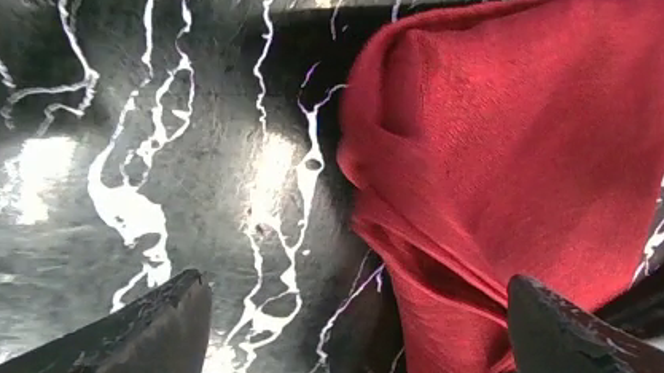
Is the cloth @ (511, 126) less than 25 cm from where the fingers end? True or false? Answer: True.
